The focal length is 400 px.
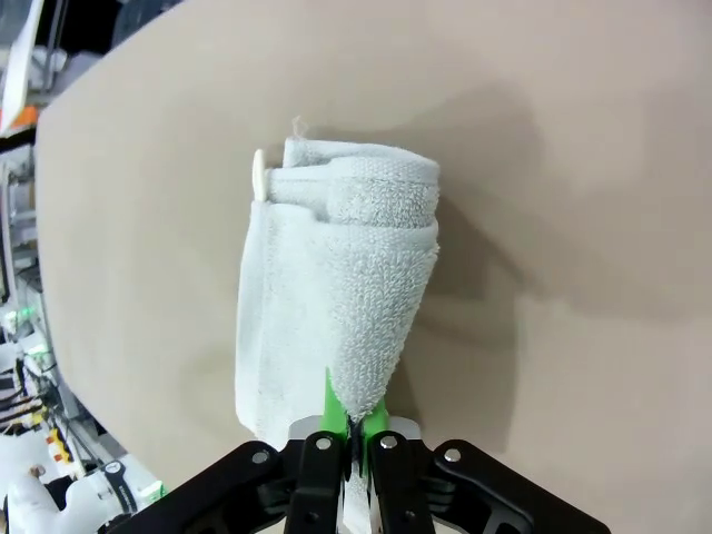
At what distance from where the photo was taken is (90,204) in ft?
1.482

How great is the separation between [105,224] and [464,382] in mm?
448

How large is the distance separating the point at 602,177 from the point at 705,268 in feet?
0.215

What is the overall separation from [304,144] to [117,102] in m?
0.317

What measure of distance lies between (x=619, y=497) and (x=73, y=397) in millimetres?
2049

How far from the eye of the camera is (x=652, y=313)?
0.491 feet

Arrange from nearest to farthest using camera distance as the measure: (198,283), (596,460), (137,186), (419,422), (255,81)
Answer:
1. (596,460)
2. (419,422)
3. (255,81)
4. (198,283)
5. (137,186)

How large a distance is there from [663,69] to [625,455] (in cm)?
19.0

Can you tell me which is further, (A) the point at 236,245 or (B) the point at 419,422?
(A) the point at 236,245

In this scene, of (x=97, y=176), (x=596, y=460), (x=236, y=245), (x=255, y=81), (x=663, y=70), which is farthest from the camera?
(x=97, y=176)

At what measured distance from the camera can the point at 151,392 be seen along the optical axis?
431mm

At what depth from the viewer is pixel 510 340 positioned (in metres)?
0.192

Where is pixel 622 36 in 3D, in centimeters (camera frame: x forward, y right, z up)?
(13.1, 12.0, 10.9)

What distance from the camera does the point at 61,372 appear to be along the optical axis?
0.746 metres

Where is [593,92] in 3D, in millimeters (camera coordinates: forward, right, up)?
(147, 106, 82)

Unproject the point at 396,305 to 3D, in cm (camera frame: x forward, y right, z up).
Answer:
(14.8, 1.4, -1.1)

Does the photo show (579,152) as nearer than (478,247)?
Yes

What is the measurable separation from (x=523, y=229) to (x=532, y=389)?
82 millimetres

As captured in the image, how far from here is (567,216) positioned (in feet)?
0.544

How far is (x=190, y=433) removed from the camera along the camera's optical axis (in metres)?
0.395

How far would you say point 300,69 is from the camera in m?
0.230

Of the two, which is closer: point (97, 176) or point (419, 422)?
point (419, 422)

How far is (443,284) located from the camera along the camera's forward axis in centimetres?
20.7
